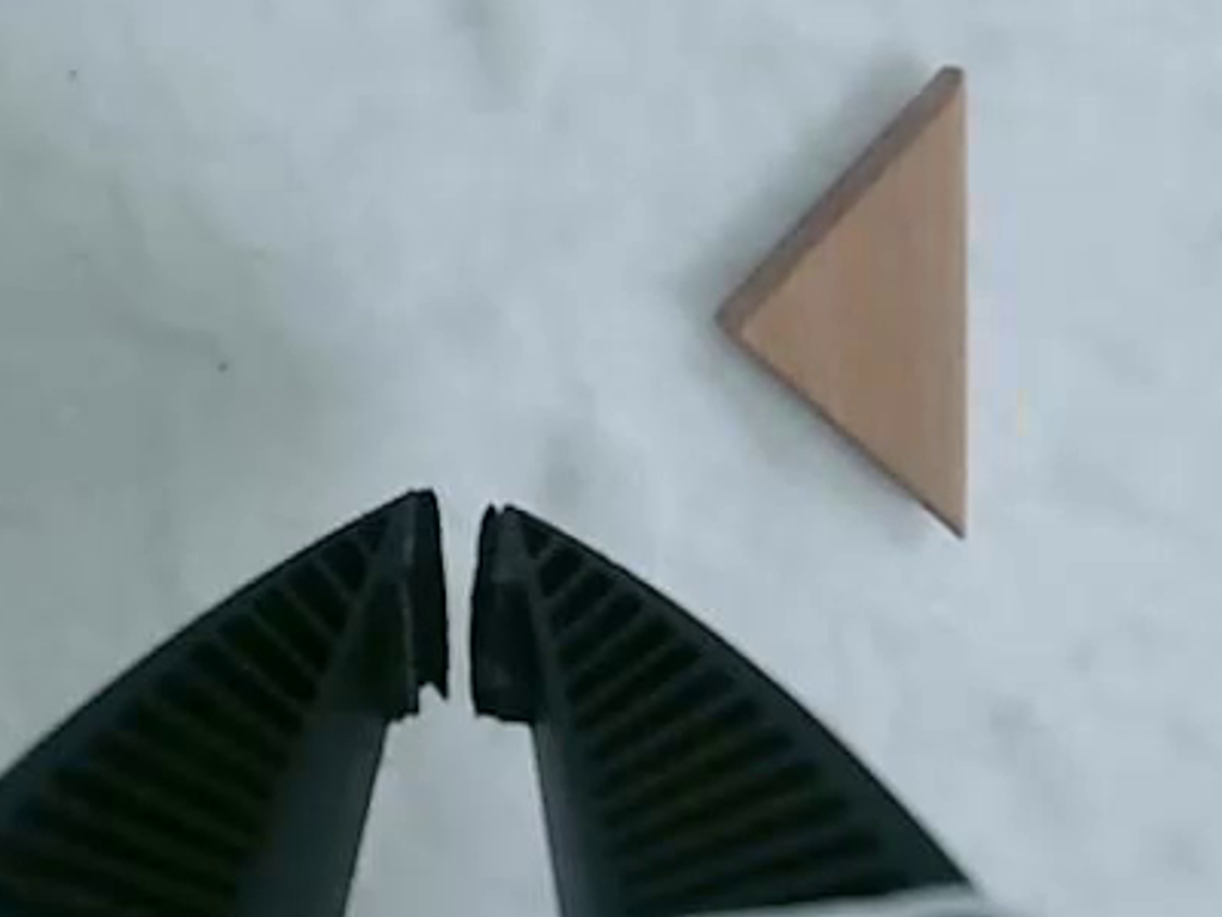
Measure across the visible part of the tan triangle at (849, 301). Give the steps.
Physical size ≈ 2.4 cm
Endpoints: (725, 301), (966, 301)
Apparent size = 966 − 725 = 241 px
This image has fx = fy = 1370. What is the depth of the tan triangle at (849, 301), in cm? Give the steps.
Depth = focal length × physical size / apparent size = 1370 × 2.4 / 241 = 13.6 cm
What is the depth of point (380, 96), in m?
0.143
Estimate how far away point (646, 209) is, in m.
0.144
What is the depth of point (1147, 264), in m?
0.142
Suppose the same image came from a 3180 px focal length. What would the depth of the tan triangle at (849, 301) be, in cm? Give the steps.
Depth = focal length × physical size / apparent size = 3180 × 2.4 / 241 = 31.7 cm
